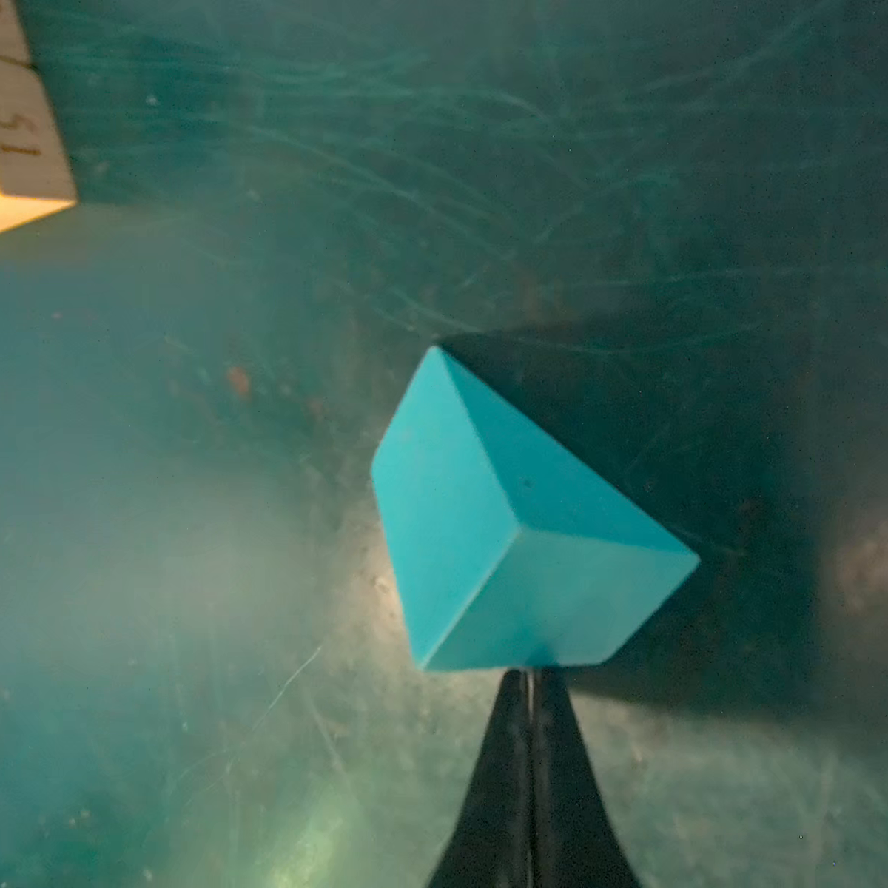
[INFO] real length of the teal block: 2 inches
